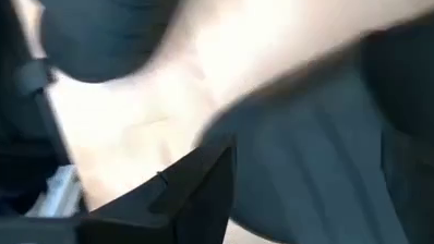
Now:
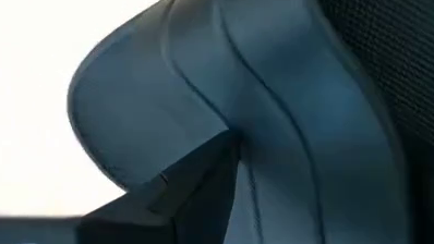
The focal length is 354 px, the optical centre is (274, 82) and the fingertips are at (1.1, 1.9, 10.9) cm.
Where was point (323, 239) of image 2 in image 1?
[377, 230]
